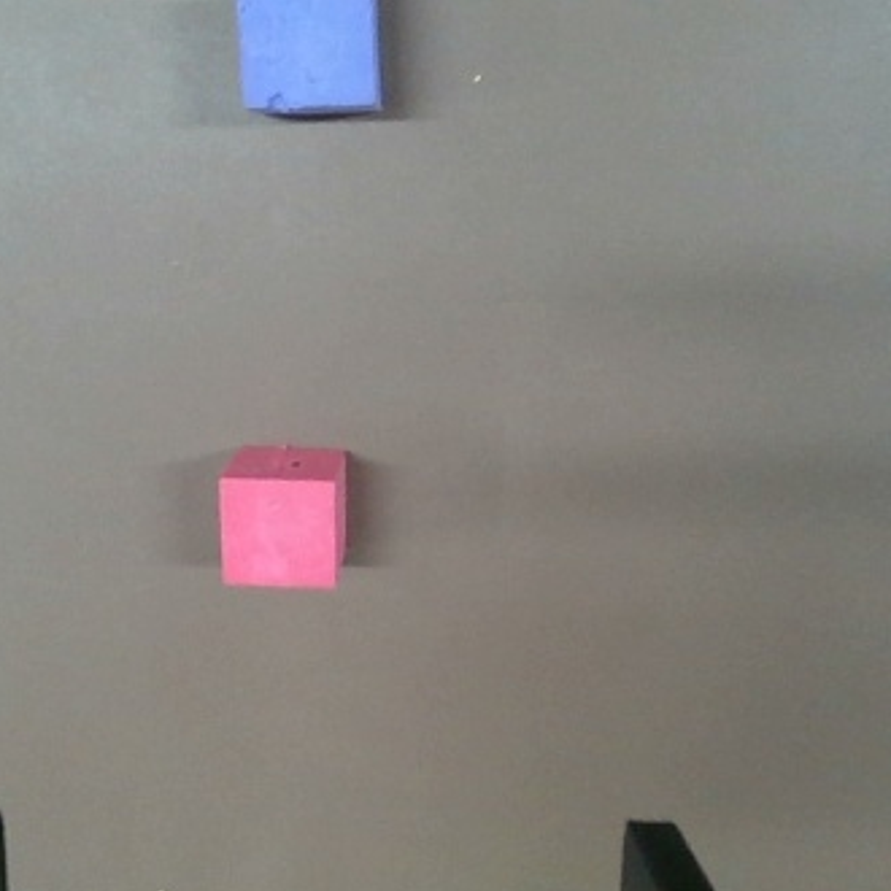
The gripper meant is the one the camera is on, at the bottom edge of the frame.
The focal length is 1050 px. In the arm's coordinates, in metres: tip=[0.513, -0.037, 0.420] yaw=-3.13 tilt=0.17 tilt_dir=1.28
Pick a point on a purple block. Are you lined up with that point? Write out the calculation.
Purple block: at (309, 36)
Where the gripper would land: (402, 401)
Gap right in the image ≈ -0.038 m
Gap up in the image ≈ 0.178 m
Image right, in the arm's axes = (cos(yaw), sin(yaw)) = (cos(-3.13), sin(-3.13)) = (-1.000, -0.012)
Image up, in the arm's axes = (-sin(yaw), cos(yaw)) = (0.012, -1.000)
Move = gap right × image right + gap up × image up = -0.038 × (-1.000, -0.012) + 0.178 × (0.012, -1.000) = (0.040, -0.178) m
New position = tip + move = (0.513, -0.037) + (0.040, -0.178) = (0.553, -0.215) m
Distance to move = √(0.040² + (-0.178)²) = 0.182 m
Lined up (within 0.02 m)? 0.182 ≥ 0.02, so no
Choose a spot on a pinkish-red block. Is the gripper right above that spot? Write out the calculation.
Pinkish-red block: at (282, 519)
Where the gripper would land: (402, 401)
Gap right in the image ≈ -0.061 m
Gap up in the image ≈ -0.051 m
Image right, in the arm's axes = (cos(yaw), sin(yaw)) = (cos(-3.13), sin(-3.13)) = (-1.000, -0.012)
Image up, in the arm's axes = (-sin(yaw), cos(yaw)) = (0.012, -1.000)
Move = gap right × image right + gap up × image up = -0.061 × (-1.000, -0.012) + (-0.051) × (0.012, -1.000) = (0.060, 0.052) m
New position = tip + move = (0.513, -0.037) + (0.060, 0.052) = (0.573, 0.015) m
Distance to move = √(0.060² + 0.052²) = 0.079 m
Lined up (within 0.02 m)? 0.079 ≥ 0.02, so no
